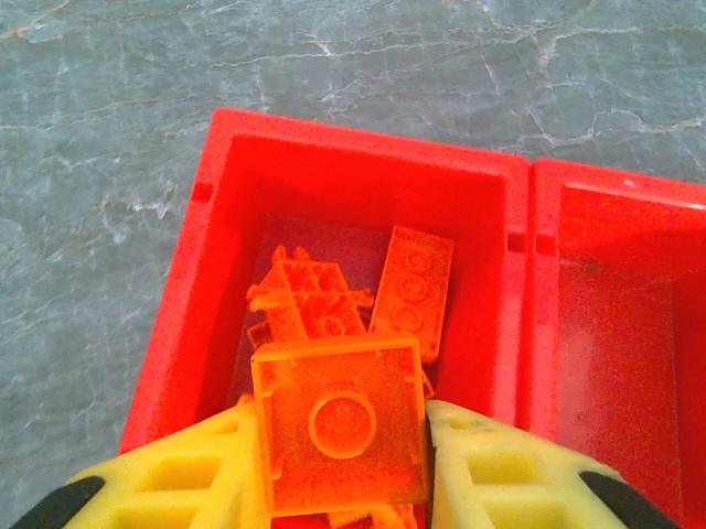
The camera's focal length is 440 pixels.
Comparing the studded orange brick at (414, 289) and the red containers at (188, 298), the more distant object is the studded orange brick.
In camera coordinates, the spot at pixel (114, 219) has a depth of 23 cm.
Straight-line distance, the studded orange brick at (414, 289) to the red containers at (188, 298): 10 cm.
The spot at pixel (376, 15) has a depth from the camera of 27 cm.
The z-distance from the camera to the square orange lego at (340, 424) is 8 cm.
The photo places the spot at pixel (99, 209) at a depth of 23 cm.
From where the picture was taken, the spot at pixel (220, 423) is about 8 cm away.
